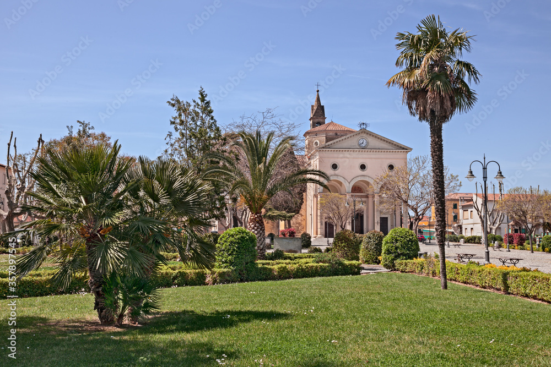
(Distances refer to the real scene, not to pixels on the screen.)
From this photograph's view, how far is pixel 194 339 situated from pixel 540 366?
474 cm

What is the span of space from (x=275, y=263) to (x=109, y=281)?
388 inches

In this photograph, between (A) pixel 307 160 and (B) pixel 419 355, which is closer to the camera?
(B) pixel 419 355

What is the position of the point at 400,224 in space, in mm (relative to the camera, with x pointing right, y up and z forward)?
(15183, -4960, 53219)

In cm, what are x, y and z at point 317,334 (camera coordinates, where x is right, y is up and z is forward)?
(66, -241, 695)

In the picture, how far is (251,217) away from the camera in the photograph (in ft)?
62.3

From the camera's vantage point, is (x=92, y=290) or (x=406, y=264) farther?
(x=406, y=264)

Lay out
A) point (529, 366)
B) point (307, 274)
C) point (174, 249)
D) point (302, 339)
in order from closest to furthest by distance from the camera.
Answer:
1. point (529, 366)
2. point (302, 339)
3. point (174, 249)
4. point (307, 274)

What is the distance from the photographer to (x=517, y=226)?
204 feet

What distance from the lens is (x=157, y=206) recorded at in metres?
8.29

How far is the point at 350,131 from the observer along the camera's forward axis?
6175 cm

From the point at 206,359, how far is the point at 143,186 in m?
3.60

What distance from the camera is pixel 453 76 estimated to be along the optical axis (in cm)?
1277

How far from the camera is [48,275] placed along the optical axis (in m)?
12.5

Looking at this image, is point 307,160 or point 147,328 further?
point 307,160

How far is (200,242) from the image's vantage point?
868 cm

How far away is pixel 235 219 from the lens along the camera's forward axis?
32.8 m

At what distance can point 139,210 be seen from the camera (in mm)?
8328

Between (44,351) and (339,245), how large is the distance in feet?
54.0

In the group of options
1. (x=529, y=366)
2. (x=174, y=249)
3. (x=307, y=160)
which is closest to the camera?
(x=529, y=366)

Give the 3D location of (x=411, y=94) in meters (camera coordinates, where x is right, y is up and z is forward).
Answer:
(4.06, 2.65, 13.06)

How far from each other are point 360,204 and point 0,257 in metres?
35.3

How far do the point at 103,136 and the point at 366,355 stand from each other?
105ft
